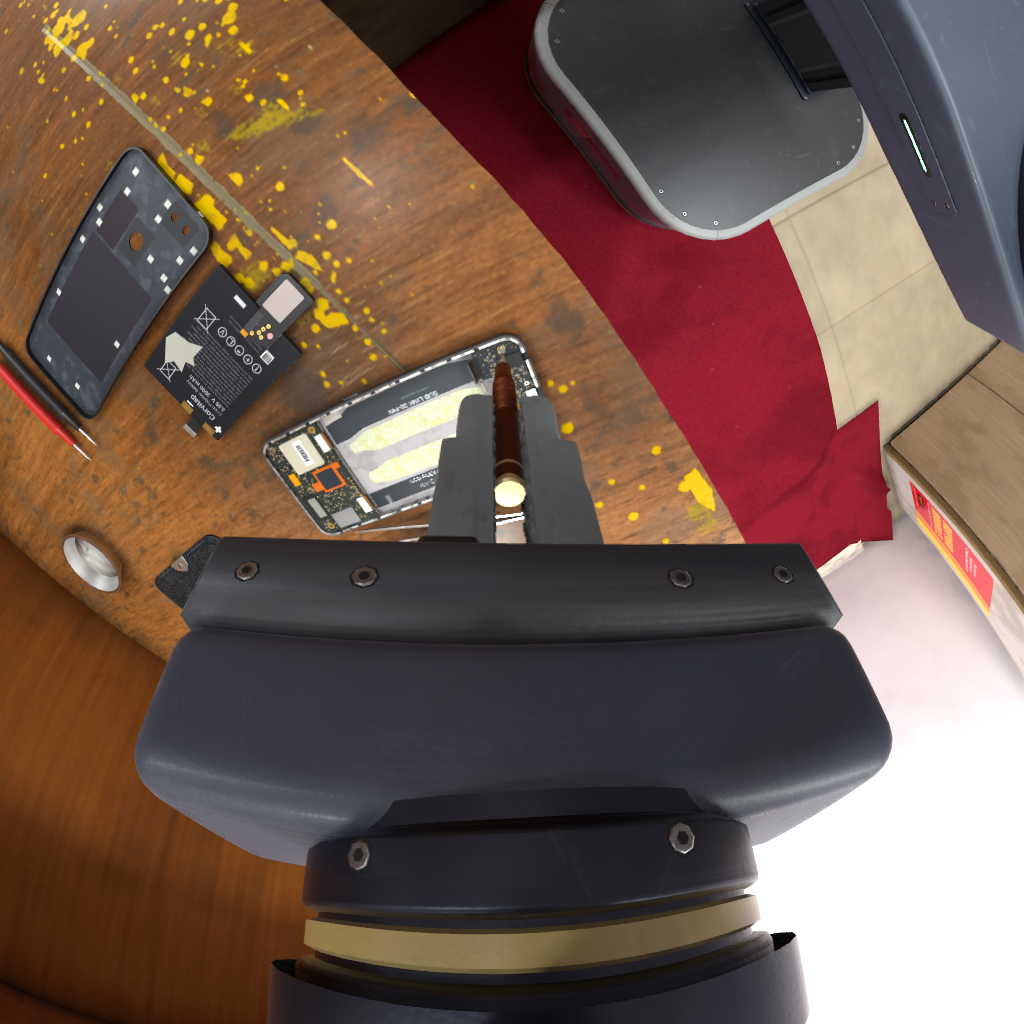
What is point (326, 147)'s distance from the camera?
0.152 metres

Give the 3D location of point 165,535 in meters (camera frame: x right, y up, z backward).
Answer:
(-0.248, -0.017, -0.281)

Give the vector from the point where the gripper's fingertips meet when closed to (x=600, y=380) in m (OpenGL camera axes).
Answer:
(0.046, 0.034, -0.069)

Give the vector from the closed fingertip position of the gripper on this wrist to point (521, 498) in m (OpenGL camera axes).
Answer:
(0.005, -0.027, 0.033)

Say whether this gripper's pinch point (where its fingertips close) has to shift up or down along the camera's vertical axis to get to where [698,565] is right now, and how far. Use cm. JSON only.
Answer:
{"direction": "down", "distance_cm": 4.0}

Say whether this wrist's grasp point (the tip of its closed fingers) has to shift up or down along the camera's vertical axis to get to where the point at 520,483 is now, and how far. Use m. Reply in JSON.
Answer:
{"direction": "down", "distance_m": 0.023}

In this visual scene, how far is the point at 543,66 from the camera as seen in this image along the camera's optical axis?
0.455 m

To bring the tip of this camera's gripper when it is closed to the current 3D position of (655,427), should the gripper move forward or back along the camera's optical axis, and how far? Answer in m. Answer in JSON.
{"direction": "forward", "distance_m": 0.087}

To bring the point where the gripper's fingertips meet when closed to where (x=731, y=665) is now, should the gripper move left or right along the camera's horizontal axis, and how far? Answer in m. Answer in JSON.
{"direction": "right", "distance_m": 0.033}

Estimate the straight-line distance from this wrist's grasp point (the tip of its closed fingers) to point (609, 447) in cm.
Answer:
10.9

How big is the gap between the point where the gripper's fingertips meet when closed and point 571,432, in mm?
94

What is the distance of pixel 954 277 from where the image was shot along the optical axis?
21.1 cm

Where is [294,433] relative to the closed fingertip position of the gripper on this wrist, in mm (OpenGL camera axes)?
(-113, 11, -74)

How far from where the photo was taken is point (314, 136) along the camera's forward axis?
0.148 meters

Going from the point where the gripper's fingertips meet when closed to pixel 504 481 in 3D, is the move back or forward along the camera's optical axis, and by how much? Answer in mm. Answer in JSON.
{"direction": "back", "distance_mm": 36}

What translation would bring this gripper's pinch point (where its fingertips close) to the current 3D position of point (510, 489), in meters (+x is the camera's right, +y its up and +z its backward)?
(0.002, -0.025, 0.035)

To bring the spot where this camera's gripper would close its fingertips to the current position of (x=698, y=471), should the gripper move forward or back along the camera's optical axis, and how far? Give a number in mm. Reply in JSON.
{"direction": "forward", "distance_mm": 106}
